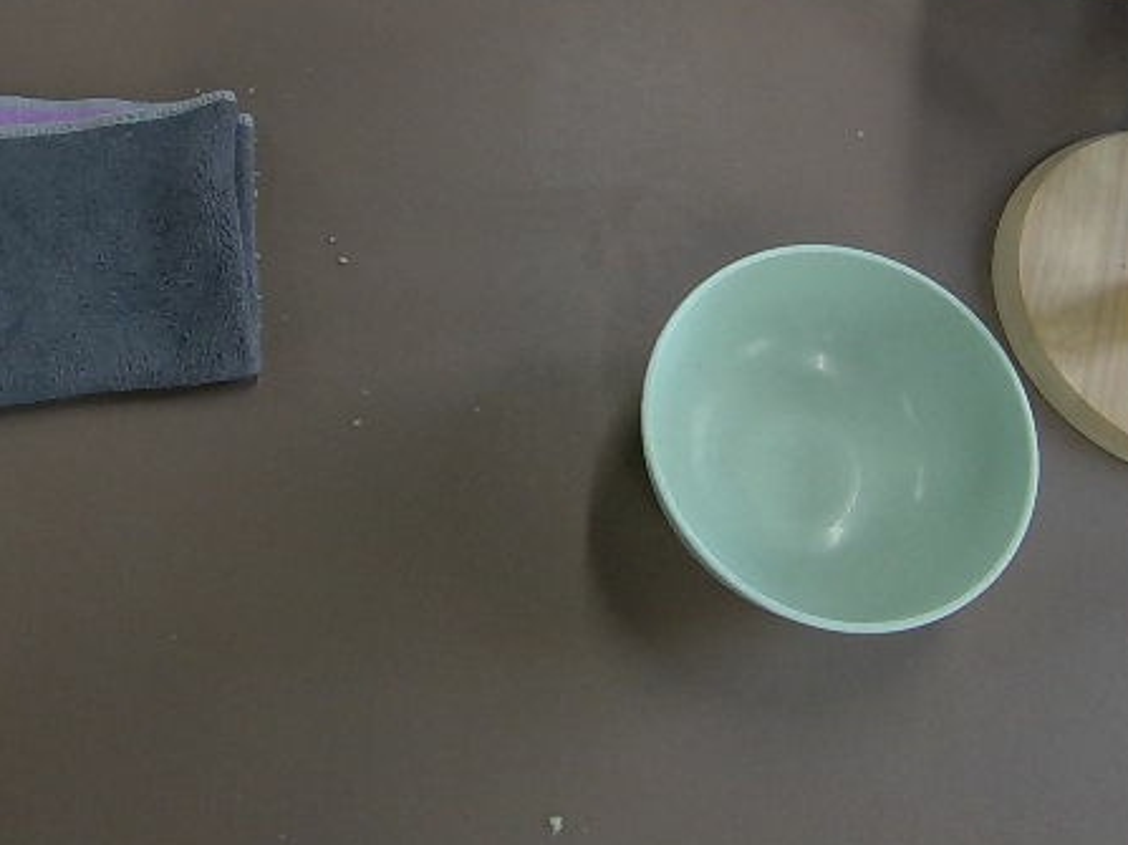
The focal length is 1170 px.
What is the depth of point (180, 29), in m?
0.508
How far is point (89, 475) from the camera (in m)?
0.436
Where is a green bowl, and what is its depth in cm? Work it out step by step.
Position in the image: (839, 440)
Endpoints: (644, 438), (1035, 438)
Apparent span = 1035 − 644 = 391 px
Actual span ≈ 13.3 cm
Depth = focal length × actual span / apparent span = 1170 × 13.3 / 391 = 39.8 cm
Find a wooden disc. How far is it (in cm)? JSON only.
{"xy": [1114, 208], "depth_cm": 48.0}
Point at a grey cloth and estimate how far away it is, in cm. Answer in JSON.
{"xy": [94, 238], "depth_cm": 46.0}
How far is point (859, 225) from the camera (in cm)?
48.5
